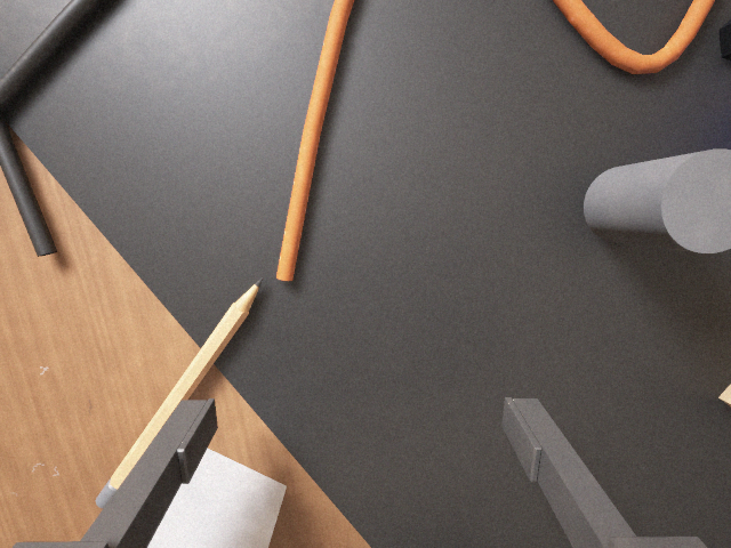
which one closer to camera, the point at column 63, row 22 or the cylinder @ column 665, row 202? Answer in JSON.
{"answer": "cylinder @ column 665, row 202"}
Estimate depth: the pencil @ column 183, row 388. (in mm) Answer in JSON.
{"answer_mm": 159}
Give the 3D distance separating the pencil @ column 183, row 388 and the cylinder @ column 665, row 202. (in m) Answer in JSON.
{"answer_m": 0.169}
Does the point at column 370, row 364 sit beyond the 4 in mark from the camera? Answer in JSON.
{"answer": true}
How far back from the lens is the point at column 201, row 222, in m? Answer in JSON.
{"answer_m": 0.156}
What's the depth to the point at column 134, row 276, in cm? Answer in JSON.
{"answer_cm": 16.1}
